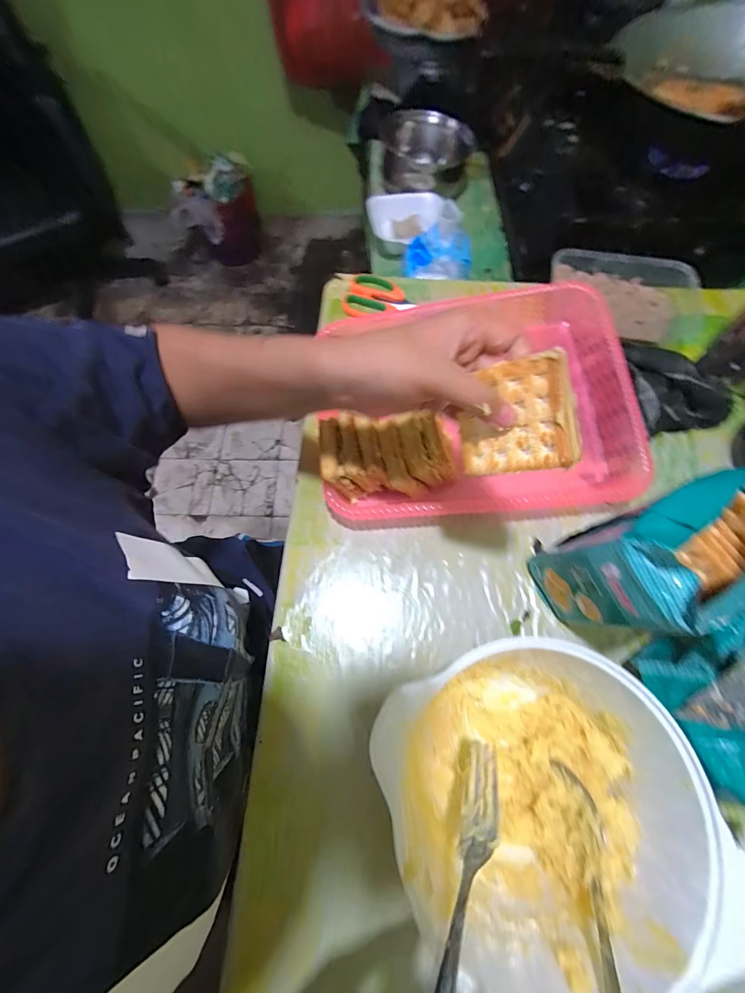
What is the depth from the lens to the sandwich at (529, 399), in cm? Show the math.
Edge pixels: (507, 360), (522, 471)
Physical size parallel to the image plane ≈ 6.7 cm
Apparent size = √((522 - 507)² + (471 - 360)²) = 112 px
Focal length ≈ 370 px
Distance = focal length × physical size / apparent size = 370 × 6.7 / 112 = 22.1 cm
